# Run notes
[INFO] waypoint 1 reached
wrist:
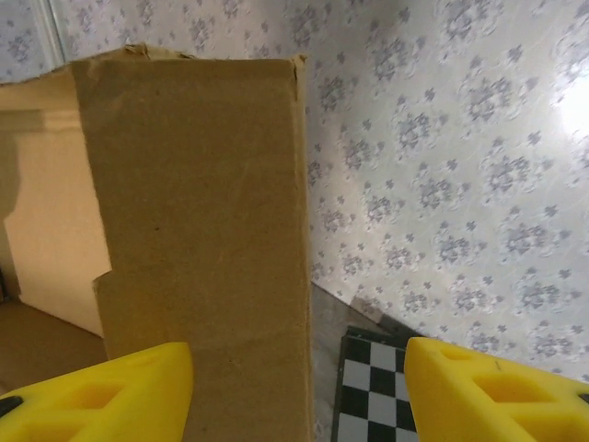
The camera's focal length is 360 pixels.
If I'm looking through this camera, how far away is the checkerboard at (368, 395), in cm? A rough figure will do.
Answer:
Along the camera's viewing axis, the checkerboard at (368, 395) is 51 centimeters out.
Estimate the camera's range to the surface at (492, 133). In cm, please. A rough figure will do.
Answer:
Seen from the camera, the surface at (492, 133) lies at a depth of 39 centimeters.
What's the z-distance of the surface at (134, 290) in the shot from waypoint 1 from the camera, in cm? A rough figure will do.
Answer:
The surface at (134, 290) in the shot from waypoint 1 sits 10 centimeters from the camera.
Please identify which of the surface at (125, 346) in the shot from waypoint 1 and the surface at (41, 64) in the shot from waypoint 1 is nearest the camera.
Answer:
Comparing the surface at (125, 346) in the shot from waypoint 1 with the surface at (41, 64) in the shot from waypoint 1, the nearer to the camera is the surface at (125, 346) in the shot from waypoint 1.
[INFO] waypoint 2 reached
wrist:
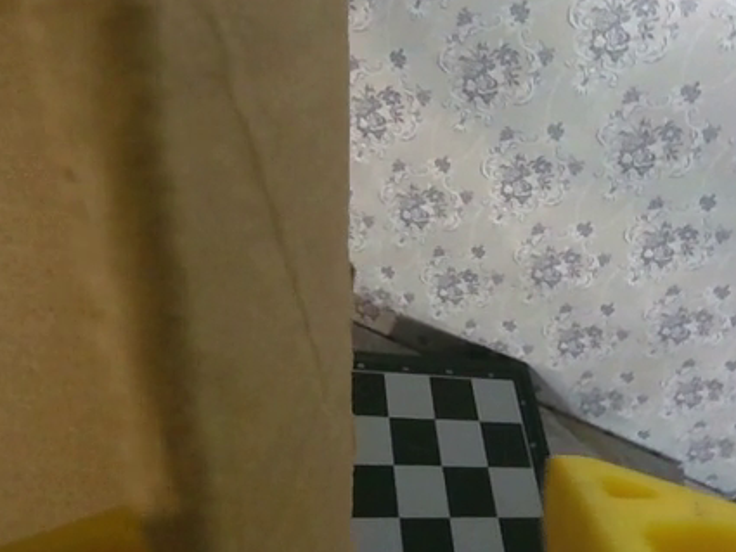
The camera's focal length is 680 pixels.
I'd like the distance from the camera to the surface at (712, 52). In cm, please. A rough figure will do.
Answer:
The image puts the surface at (712, 52) at a depth of 38 centimeters.
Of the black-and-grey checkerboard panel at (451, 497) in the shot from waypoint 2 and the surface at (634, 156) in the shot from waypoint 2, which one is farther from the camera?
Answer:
Ranking the surface at (634, 156) in the shot from waypoint 2 and the black-and-grey checkerboard panel at (451, 497) in the shot from waypoint 2 by depth, the farther comes out as the black-and-grey checkerboard panel at (451, 497) in the shot from waypoint 2.
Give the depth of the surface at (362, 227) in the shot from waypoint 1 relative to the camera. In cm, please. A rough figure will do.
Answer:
Looking through the camera, the surface at (362, 227) in the shot from waypoint 1 is about 56 centimeters away.
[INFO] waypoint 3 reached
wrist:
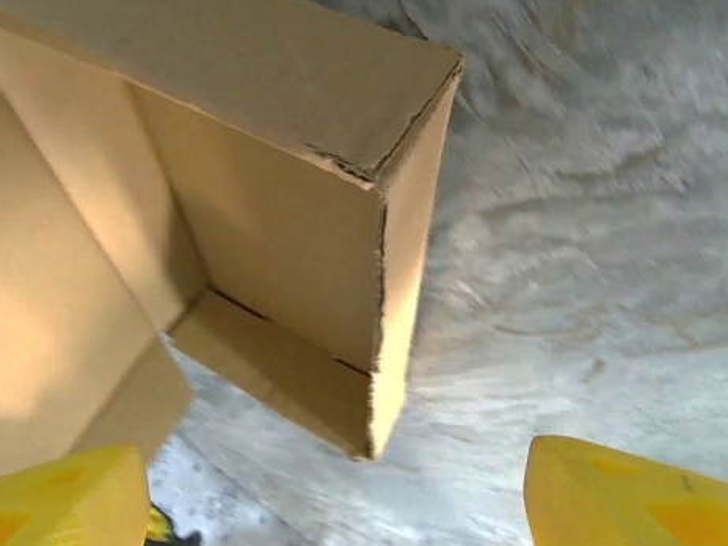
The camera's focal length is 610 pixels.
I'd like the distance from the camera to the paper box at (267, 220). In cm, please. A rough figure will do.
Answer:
Relative to the camera, the paper box at (267, 220) sits at a depth of 31 centimeters.
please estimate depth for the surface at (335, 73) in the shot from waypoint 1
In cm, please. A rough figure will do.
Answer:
The range from the camera to the surface at (335, 73) in the shot from waypoint 1 is 45 centimeters.
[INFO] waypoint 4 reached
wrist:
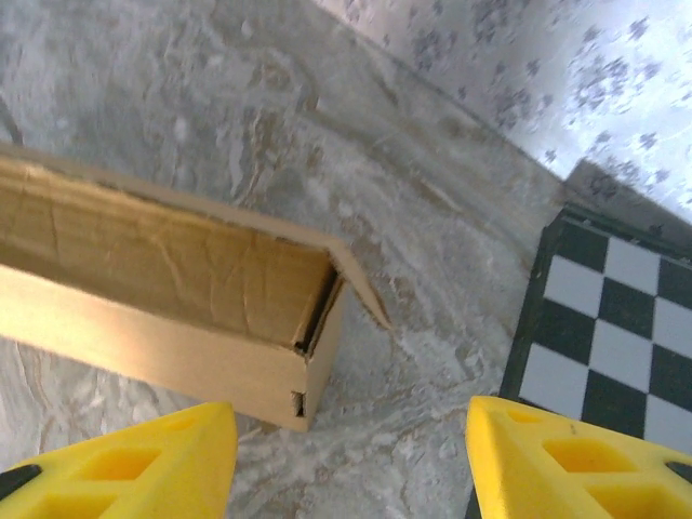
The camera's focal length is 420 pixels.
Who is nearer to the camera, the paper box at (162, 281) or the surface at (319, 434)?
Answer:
Comparing the paper box at (162, 281) and the surface at (319, 434), the smaller distance from the camera belongs to the paper box at (162, 281).
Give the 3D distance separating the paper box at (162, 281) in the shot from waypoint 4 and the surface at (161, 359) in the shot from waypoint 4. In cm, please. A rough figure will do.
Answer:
The vector from the paper box at (162, 281) in the shot from waypoint 4 to the surface at (161, 359) in the shot from waypoint 4 has a length of 7 centimeters.
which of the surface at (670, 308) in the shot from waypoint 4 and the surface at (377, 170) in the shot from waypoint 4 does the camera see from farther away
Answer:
Seen from the camera, of the surface at (670, 308) in the shot from waypoint 4 and the surface at (377, 170) in the shot from waypoint 4 the further one is the surface at (377, 170) in the shot from waypoint 4.
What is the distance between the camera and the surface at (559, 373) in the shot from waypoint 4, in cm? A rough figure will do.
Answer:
The surface at (559, 373) in the shot from waypoint 4 lies at roughly 28 centimeters from the camera.
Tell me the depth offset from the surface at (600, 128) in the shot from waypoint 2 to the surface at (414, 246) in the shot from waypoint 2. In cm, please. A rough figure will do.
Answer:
The depth offset of the surface at (414, 246) in the shot from waypoint 2 relative to the surface at (600, 128) in the shot from waypoint 2 is 13 centimeters.
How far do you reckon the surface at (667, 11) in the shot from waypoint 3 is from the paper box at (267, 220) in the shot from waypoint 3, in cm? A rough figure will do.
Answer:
The surface at (667, 11) in the shot from waypoint 3 and the paper box at (267, 220) in the shot from waypoint 3 sit about 20 centimeters from each other.
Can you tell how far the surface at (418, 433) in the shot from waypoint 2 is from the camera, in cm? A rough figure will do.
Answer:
The estimated depth of the surface at (418, 433) in the shot from waypoint 2 from the camera is 55 centimeters.
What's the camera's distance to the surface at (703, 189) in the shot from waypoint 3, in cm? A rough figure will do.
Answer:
From the lens, the surface at (703, 189) in the shot from waypoint 3 is about 21 centimeters away.
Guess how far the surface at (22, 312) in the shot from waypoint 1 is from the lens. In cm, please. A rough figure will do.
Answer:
From where the picture was taken, the surface at (22, 312) in the shot from waypoint 1 is about 28 centimeters away.
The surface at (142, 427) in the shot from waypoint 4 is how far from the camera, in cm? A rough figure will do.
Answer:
The surface at (142, 427) in the shot from waypoint 4 has a depth from the camera of 8 centimeters.
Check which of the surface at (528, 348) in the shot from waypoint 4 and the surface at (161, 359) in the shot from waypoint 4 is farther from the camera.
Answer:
When the surface at (528, 348) in the shot from waypoint 4 and the surface at (161, 359) in the shot from waypoint 4 are compared by camera distance, the farther is the surface at (528, 348) in the shot from waypoint 4.
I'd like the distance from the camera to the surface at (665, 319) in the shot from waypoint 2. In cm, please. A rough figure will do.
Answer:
Along the camera's viewing axis, the surface at (665, 319) in the shot from waypoint 2 is 53 centimeters out.
